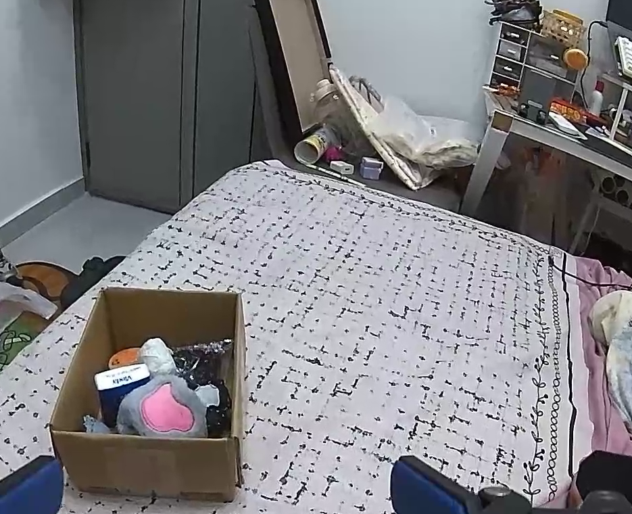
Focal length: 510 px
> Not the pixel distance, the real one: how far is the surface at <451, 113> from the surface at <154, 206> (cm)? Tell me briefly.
The surface at <451, 113> and the surface at <154, 206> sit about 111.7 centimetres from each other.
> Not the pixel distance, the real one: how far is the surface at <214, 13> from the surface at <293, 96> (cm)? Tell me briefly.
The surface at <214, 13> and the surface at <293, 96> sit about 54.7 centimetres from each other.
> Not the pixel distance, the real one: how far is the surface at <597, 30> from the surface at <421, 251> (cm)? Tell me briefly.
The surface at <597, 30> and the surface at <421, 251> sit about 86.5 centimetres from each other.
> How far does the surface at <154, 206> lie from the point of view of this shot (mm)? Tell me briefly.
Looking through the camera, the surface at <154, 206> is about 1831 millimetres away.
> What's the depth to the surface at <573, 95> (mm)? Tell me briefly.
The camera is separated from the surface at <573, 95> by 1114 millimetres.
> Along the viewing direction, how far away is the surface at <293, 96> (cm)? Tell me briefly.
Along the camera's viewing axis, the surface at <293, 96> is 114.0 centimetres out.
